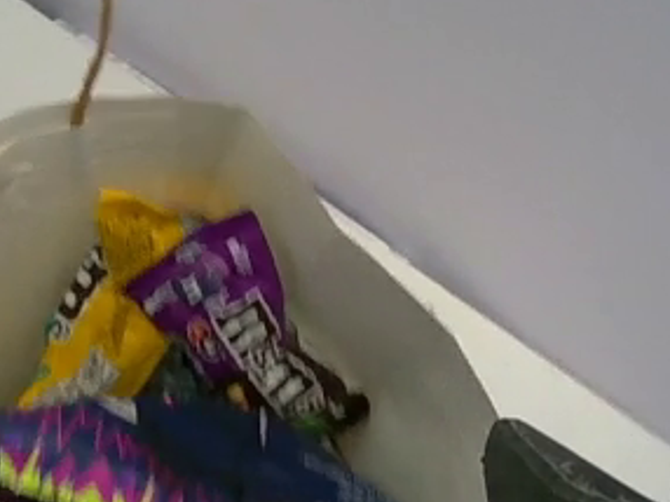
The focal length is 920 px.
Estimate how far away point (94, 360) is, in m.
0.391
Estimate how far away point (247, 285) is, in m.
0.369
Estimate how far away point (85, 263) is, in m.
0.404
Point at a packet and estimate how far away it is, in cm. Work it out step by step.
Position in the image: (101, 350)
Edges: (49, 321), (148, 375)
Size in pixels = sqrt((148 - 49)^2 + (375 - 321)^2) = 113 px
Actual size: about 5.0 cm
Distance from the camera = focal length * actual size / size in pixels = 920 * 5.0 / 113 = 40.7 cm
